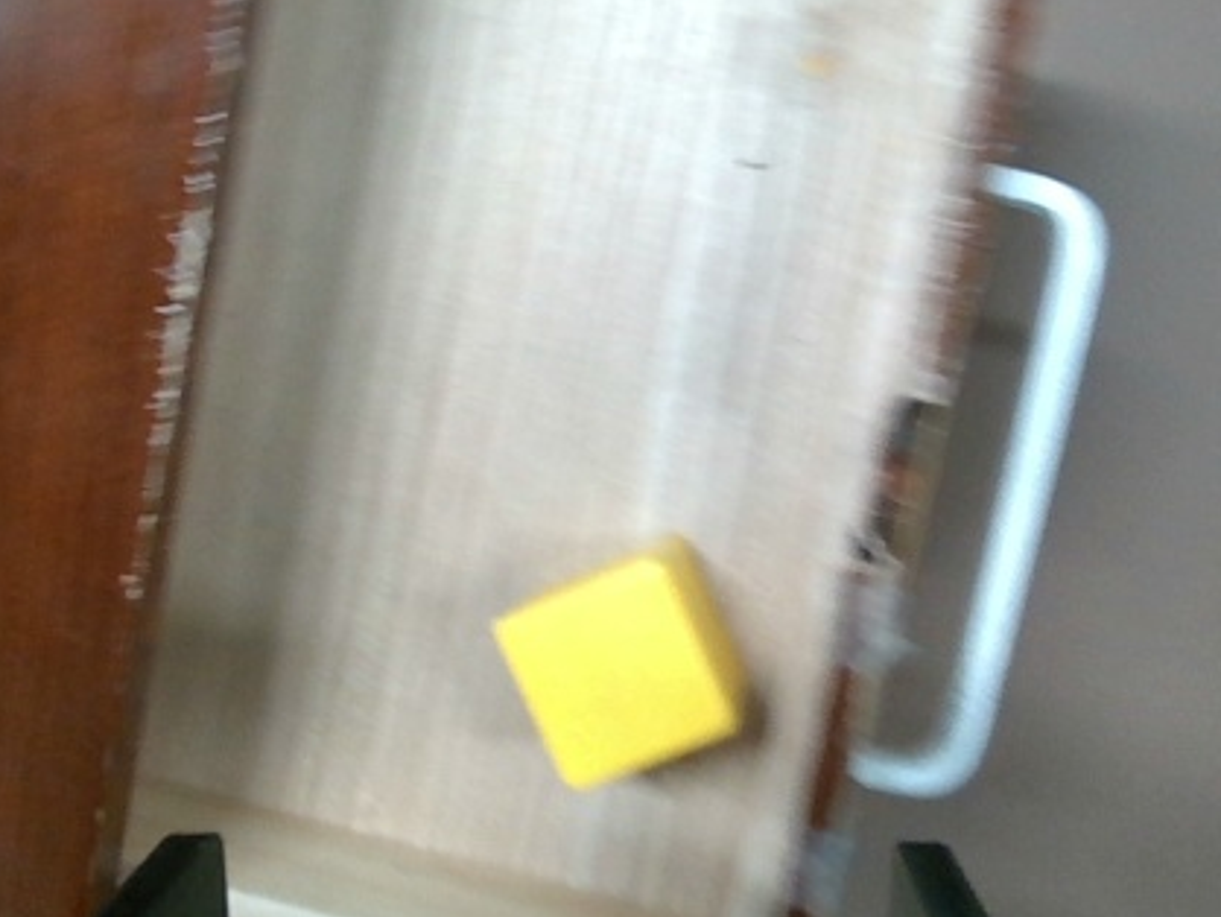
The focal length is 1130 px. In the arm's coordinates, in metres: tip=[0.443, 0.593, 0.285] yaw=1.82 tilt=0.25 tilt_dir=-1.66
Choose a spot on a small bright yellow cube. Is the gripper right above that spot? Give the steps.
Small bright yellow cube: pixel (620, 658)
Spot straight below the gripper: (734, 652)
Offset right in the image ≈ -0.029 m
Offset up in the image ≈ 0.001 m
Image right, in the arm's axes = (cos(yaw), sin(yaw)) = (cos(1.82), sin(1.82)) = (-0.247, 0.969)
Image up, in the arm's axes = (-sin(yaw), cos(yaw)) = (-0.969, -0.247)
Move = offset right · image right + offset up · image up = -0.029 · (-0.247, 0.969) + 0.001 · (-0.969, -0.247) = (0.006, -0.028) m
New position = tip + move = (0.443, 0.593) + (0.006, -0.028) = (0.449, 0.565) m
Distance to move = √(0.006² + (-0.028)²) = 0.029 m
Lined up (within 0.02 m)? 0.029 ≥ 0.02, so no
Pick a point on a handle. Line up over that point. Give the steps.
Handle: pixel (933, 769)
Spot straight below the gripper: (734, 652)
Offset right in the image ≈ 0.055 m
Offset up in the image ≈ -0.035 m
Image right, in the arm's axes = (cos(yaw), sin(yaw)) = (cos(1.82), sin(1.82)) = (-0.247, 0.969)
Image up, in the arm's axes = (-sin(yaw), cos(yaw)) = (-0.969, -0.247)
Move = offset right · image right + offset up · image up = 0.055 · (-0.247, 0.969) + (-0.035) · (-0.969, -0.247) = (0.020, 0.062) m
New position = tip + move = (0.443, 0.593) + (0.020, 0.062) = (0.463, 0.655) m
Distance to move = √(0.020² + 0.062²) = 0.065 m
Lined up to begin with (within 0.02 m)? 0.065 ≥ 0.02, so no
